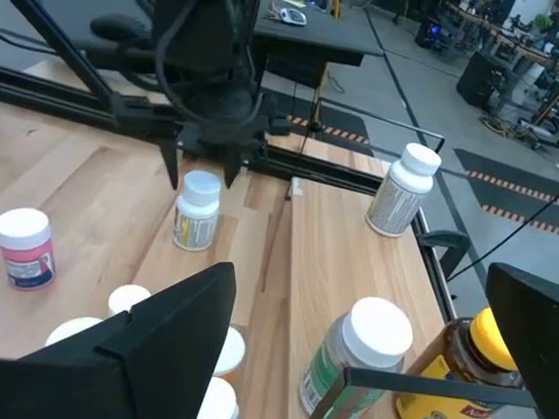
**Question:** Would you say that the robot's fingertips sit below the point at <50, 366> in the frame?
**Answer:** No.

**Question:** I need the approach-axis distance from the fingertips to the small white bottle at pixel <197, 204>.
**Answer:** Around 12.8 inches to go.

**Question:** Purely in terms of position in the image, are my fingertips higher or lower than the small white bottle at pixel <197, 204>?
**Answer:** The fingertips are lower in the image.

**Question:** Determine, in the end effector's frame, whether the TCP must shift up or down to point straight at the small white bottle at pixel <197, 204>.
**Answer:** Move down.

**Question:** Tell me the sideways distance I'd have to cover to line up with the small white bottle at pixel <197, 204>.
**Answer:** Maybe 6.6 inches left.

